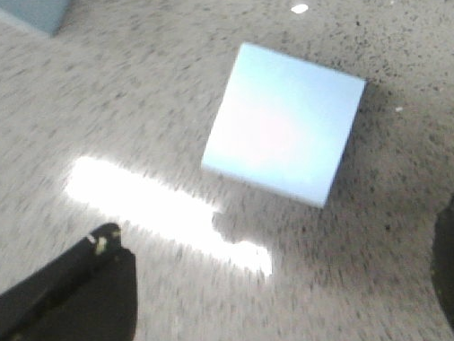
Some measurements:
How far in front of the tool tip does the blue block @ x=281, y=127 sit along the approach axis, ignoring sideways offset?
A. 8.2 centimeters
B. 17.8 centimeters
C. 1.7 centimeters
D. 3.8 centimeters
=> A.
